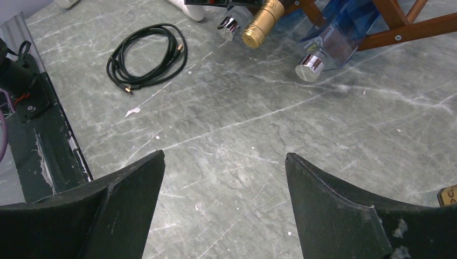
Q: Would a leftward sideways sweep of the gripper, in the camera's view, be the direction that could clip the silver cap at x=310, y=67?
a) no
b) yes
A: a)
Q: If the robot kept only the right half of the image, would the silver cap at x=310, y=67 still be visible?
a) no
b) yes
A: b)
Q: The blue bottle at x=330, y=42 should sit in the middle of the final image. Trimming is not allowed, only adding canvas: which side, right or left?
a) left
b) right
A: b)
